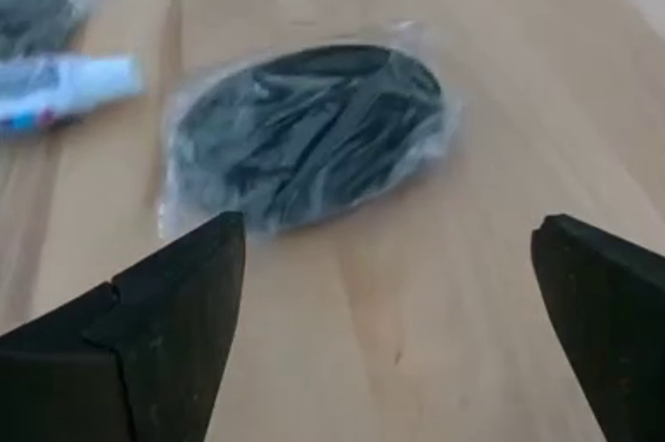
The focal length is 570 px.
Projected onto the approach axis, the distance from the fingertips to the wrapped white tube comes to 10.7 cm.
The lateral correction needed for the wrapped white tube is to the left.
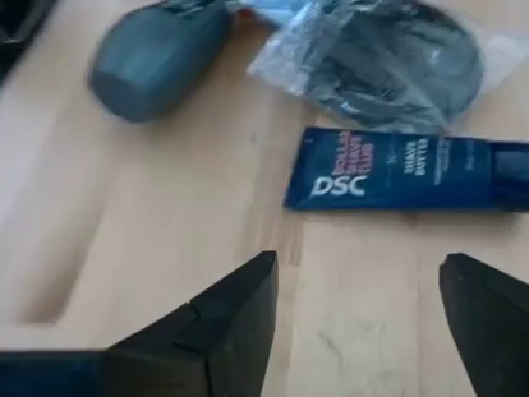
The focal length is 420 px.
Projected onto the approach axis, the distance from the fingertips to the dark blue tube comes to 6.3 cm.
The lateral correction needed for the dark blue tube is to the right.
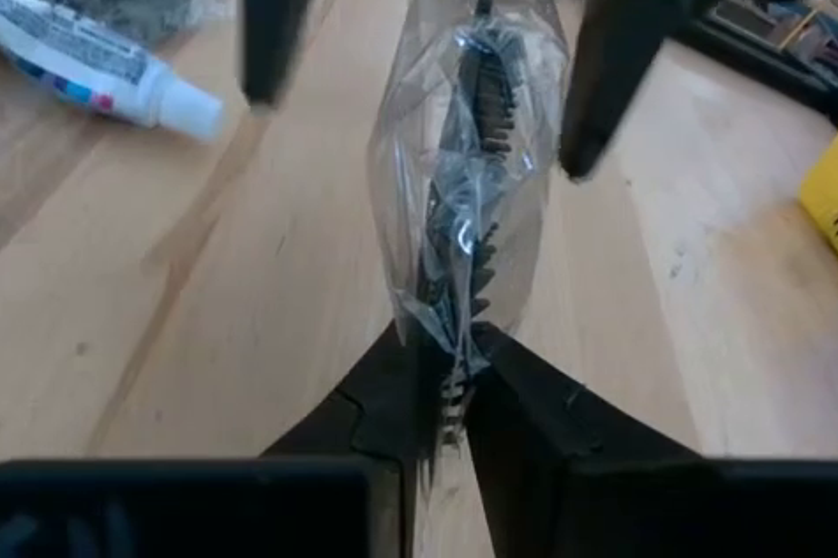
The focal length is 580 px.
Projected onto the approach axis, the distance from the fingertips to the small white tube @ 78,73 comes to 9.7 cm.
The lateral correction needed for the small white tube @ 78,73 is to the left.
